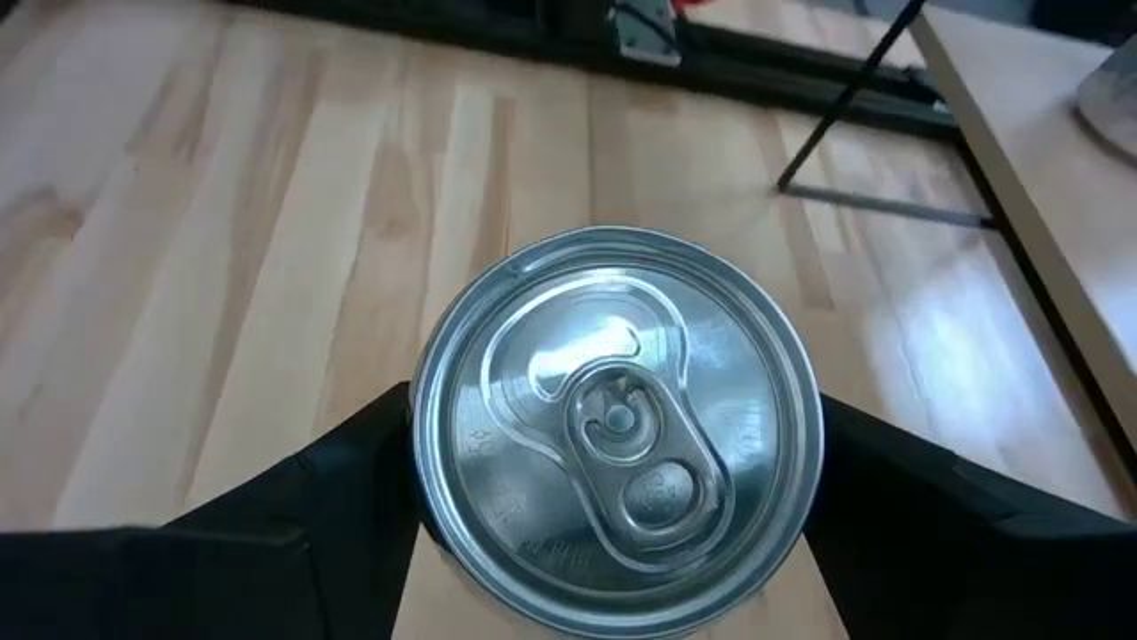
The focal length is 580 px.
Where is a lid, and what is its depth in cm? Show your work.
Position in the image: (617, 406)
Endpoints: (414, 432), (821, 432)
Size in pixels = 821 - 414 = 407 px
Physical size ≈ 5.4 cm
Depth = focal length · physical size / size in pixels = 580 · 5.4 / 407 = 7.7 cm
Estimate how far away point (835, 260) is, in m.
0.41
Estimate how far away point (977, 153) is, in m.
0.27
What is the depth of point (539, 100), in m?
0.43
